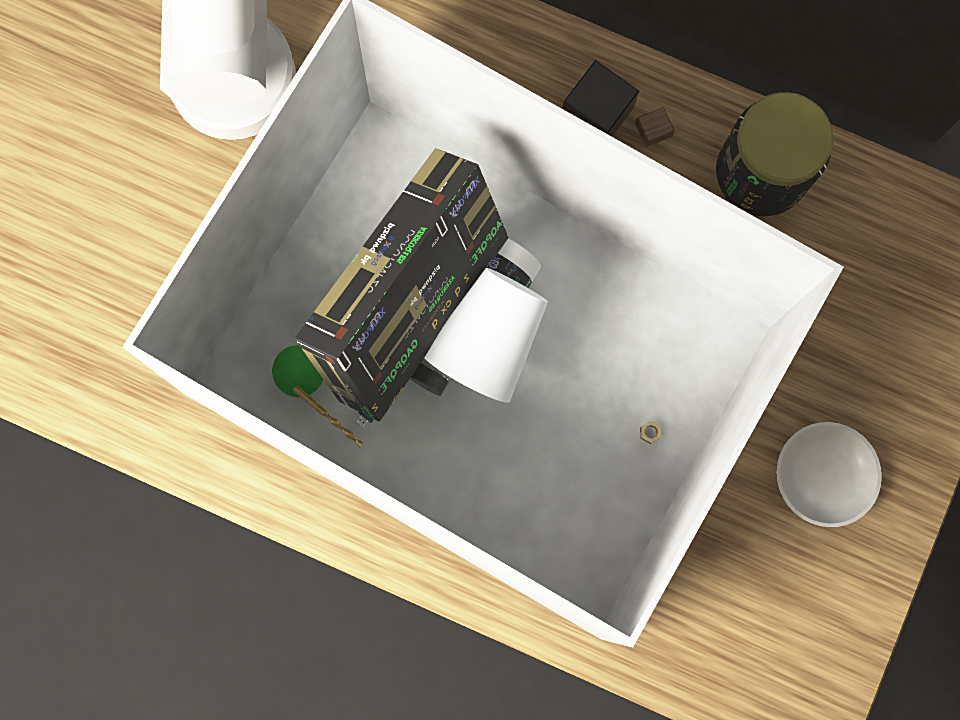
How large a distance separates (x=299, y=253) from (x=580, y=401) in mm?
267

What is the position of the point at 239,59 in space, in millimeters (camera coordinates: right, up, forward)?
(-185, 231, 1125)

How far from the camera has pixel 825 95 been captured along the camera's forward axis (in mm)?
2051

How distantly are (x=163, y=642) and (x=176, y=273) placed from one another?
1.03 m

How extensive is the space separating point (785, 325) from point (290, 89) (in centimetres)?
41.1

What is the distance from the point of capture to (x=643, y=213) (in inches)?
44.62

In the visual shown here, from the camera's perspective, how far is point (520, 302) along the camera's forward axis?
109.6 centimetres

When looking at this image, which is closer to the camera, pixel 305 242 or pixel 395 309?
pixel 395 309

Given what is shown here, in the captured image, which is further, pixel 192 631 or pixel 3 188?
pixel 192 631

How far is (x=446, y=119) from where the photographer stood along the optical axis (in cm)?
118.7

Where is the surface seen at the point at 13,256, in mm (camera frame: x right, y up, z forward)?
(-393, 87, 1235)

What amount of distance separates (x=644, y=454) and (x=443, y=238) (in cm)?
27.1

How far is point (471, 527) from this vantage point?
1.20 meters

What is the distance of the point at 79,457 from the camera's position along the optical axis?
195.6cm

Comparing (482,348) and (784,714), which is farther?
(784,714)

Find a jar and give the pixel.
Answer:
(774,154)

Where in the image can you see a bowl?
(829, 474)

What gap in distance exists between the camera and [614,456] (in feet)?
3.97

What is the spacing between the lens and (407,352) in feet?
3.58
